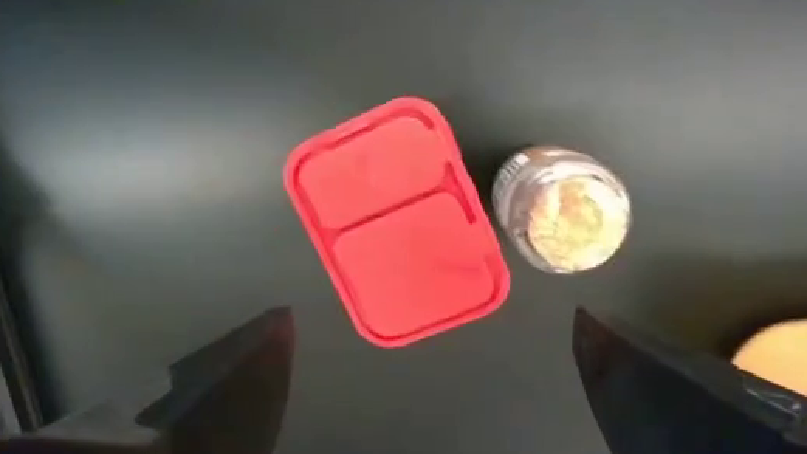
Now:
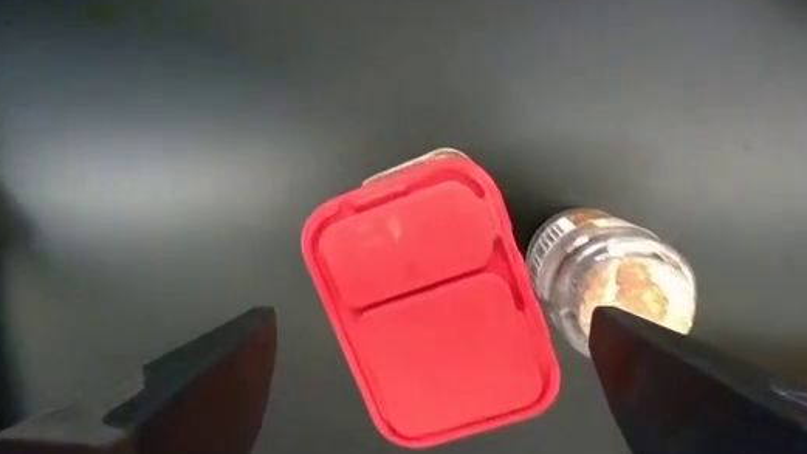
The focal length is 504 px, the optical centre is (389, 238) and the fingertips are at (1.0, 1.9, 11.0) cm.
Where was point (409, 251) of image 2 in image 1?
[375, 178]
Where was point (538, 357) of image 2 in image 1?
[488, 262]
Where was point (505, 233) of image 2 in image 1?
[455, 158]
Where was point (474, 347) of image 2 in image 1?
[435, 257]
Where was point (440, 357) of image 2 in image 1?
[408, 267]
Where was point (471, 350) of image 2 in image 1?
[433, 260]
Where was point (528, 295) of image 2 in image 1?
[478, 210]
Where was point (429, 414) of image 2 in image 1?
[402, 317]
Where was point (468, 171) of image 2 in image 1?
[421, 108]
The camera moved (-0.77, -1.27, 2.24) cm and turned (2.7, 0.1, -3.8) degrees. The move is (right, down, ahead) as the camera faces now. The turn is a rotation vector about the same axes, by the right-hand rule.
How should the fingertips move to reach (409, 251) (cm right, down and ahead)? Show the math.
Same point in image 1: (375, 178)
Lens distortion: small
With the camera's turn undone = (375, 178) rotated by (-2.7, -0.1, 3.8) degrees = (377, 201)
Shift in y = 201 - 251 = -50 px
Pixels from centre = 201 - 238 = -37 px
Depth = (focal length · move down - pixels from centre · move ahead) / shift = (504 · (-1.27) - (-37) · 2.24) / (-50) = (-640.08 - (-82.88)) / (-50) = -557.2 / (-50) = 11.1 cm
Right of the camera = (x - centre x) · depth / focal length = (409 - 389) · 11.1 / 504 = 0.4 cm
Down from the camera = (y - centre y) · depth / focal length = (251 - 238) · 11.1 / 504 = 0.3 cm
Offset = (right, down, depth) - fingertips = (0.4, 0.3, 11.1) - (1.0, 1.9, 11.0) = (-0.6, -1.6, 0.1) cm
If I closed now, would that point be between the fingertips? maybe
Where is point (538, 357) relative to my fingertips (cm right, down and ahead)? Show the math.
Same point in image 1: (488, 262)
Lens distortion: small
With the camera's turn undone = (488, 262) rotated by (-2.7, -0.1, 3.8) degrees = (485, 292)
Shift in y = 292 - 357 = -65 px
Pixels from centre = 292 - 238 = 54 px
Depth = (focal length · move down - pixels from centre · move ahead) / shift = (504 · (-1.27) - 54 · 2.24) / (-65) = (-640.08 - 120.96) / (-65) = -761.04 / (-65) = 11.7 cm
Right of the camera = (x - centre x) · depth / focal length = (538 - 389) · 11.7 / 504 = 3.5 cm
Down from the camera = (y - centre y) · depth / focal length = (357 - 238) · 11.7 / 504 = 2.8 cm
Offset = (right, down, depth) - fingertips = (3.5, 2.8, 11.7) - (1.0, 1.9, 11.0) = (2.5, 0.9, 0.7) cm
If I closed now, would that point be between the fingertips? maybe
